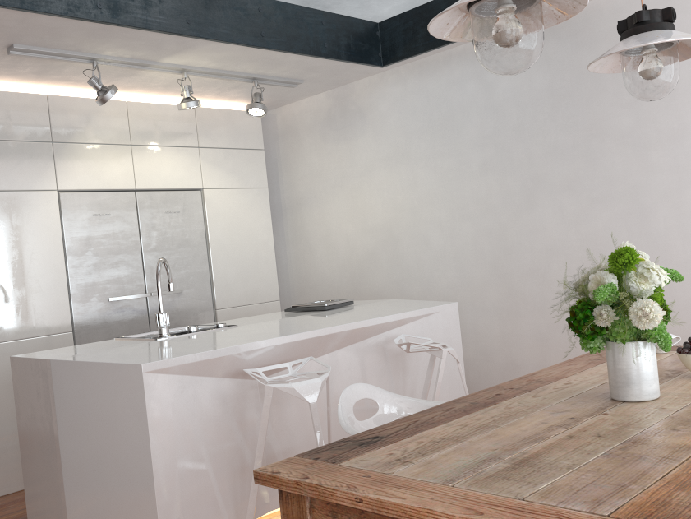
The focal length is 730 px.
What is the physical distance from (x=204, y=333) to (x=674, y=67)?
2384 mm

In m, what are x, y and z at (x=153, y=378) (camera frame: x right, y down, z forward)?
(-0.78, 0.48, 2.91)

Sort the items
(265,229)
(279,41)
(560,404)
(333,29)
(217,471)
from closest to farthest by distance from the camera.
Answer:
(560,404) < (217,471) < (279,41) < (333,29) < (265,229)

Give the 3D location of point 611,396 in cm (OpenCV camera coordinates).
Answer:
(75, 39, 209)

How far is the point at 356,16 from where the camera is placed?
16.2 ft

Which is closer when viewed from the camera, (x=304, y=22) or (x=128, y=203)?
(x=304, y=22)

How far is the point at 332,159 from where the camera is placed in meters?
5.72

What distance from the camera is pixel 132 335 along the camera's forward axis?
386 centimetres

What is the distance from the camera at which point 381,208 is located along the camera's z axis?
17.7ft

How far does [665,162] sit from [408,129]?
5.87 ft

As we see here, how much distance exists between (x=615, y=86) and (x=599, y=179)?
518 mm

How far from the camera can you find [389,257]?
5.38 meters

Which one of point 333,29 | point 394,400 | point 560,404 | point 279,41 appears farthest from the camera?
point 333,29

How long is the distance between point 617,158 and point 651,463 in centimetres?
297

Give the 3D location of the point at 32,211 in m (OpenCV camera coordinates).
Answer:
(-1.96, -0.30, 4.50)

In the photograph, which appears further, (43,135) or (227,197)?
(227,197)

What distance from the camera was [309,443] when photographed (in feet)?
11.8

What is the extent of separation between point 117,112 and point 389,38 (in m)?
1.94

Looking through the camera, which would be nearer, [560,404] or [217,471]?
[560,404]

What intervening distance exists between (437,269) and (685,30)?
208 centimetres

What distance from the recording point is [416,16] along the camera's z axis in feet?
16.0

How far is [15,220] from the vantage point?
14.5 feet

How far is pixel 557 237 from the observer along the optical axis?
4444 mm
